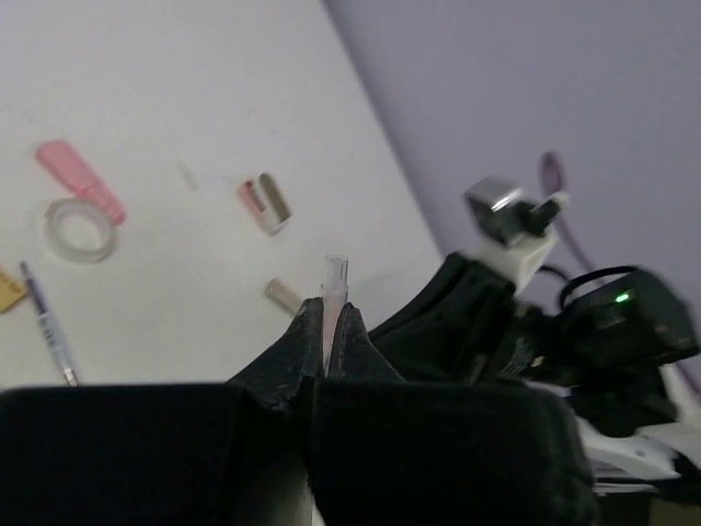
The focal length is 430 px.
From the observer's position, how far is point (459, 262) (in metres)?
0.305

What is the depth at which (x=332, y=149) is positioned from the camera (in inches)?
25.61

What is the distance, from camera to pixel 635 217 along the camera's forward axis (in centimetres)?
59.7

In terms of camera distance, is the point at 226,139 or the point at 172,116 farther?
the point at 226,139

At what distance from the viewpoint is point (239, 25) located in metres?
0.608

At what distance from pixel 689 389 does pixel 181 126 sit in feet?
1.861

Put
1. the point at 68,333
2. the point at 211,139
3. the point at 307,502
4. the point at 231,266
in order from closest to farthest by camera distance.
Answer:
the point at 307,502, the point at 68,333, the point at 231,266, the point at 211,139

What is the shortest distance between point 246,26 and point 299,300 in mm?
417

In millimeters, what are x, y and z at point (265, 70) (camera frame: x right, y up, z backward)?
(-121, 281, -612)

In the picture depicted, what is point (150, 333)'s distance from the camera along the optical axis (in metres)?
0.376

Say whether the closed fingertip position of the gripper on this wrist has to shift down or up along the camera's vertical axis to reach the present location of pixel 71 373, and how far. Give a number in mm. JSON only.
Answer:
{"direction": "down", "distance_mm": 64}

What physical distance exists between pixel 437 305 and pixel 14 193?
343 mm

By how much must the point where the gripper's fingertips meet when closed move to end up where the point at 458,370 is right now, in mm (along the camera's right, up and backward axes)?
(80, -54, -144)

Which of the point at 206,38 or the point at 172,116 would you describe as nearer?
the point at 172,116

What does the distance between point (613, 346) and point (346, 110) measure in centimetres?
56.9

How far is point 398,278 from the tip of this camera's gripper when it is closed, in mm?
504

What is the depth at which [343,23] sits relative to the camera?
813 millimetres

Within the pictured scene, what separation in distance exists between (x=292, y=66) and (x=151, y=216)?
37.3cm

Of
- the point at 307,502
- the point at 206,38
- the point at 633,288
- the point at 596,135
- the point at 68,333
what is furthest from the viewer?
the point at 596,135

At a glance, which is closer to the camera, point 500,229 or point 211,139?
point 500,229

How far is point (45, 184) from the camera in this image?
35.9 cm

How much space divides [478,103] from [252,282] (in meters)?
0.478

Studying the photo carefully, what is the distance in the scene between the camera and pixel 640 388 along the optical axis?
0.325 m

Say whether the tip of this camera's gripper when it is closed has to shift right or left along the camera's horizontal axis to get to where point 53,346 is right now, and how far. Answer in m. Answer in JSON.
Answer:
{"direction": "left", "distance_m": 0.218}

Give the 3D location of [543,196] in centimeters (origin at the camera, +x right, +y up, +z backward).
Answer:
(30.0, 10.9, -66.5)

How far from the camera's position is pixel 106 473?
1.18 inches

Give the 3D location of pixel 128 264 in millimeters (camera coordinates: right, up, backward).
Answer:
(-199, 2, -383)
